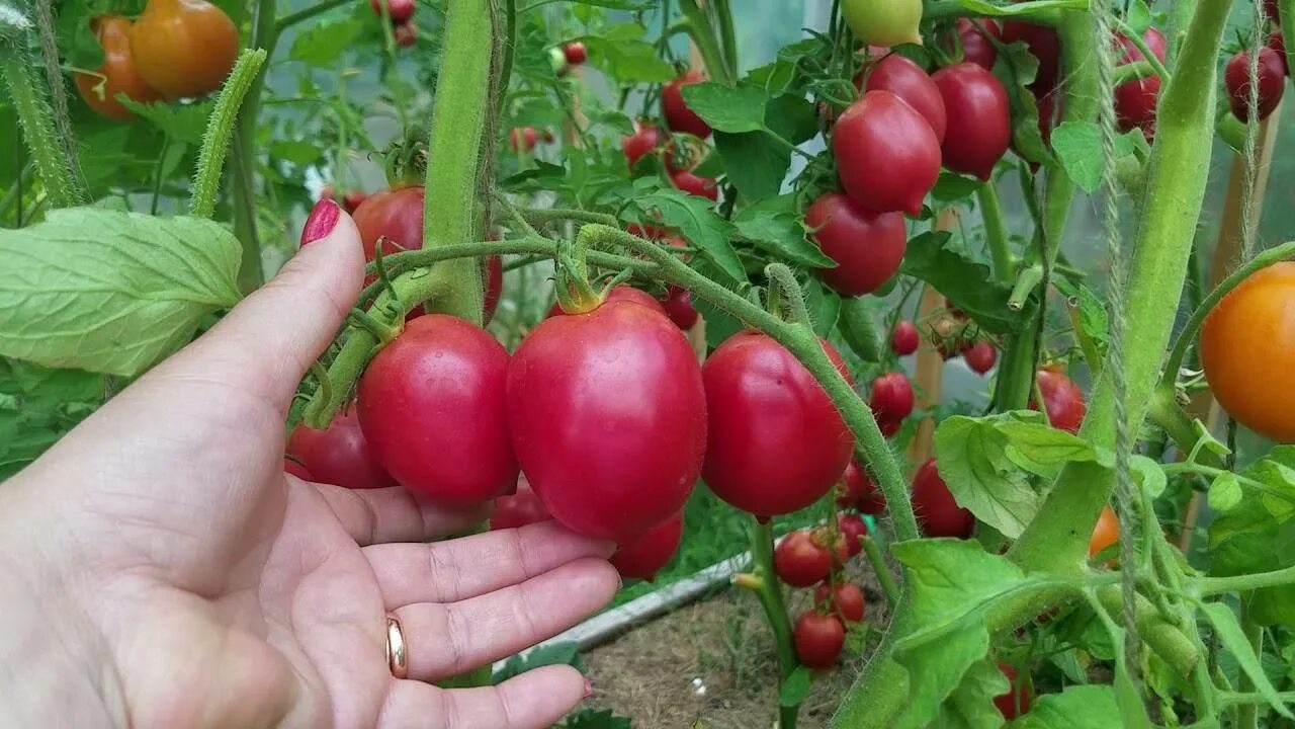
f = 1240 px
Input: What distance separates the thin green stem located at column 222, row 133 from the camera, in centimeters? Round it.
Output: 42 cm.
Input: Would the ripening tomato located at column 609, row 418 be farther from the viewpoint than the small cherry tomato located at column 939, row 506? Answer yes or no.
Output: No.
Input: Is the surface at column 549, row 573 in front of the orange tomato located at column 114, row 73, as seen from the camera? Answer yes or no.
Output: Yes.
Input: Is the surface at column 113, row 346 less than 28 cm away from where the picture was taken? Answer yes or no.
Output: No.
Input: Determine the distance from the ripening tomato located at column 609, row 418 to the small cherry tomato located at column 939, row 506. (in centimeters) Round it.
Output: 33 cm.
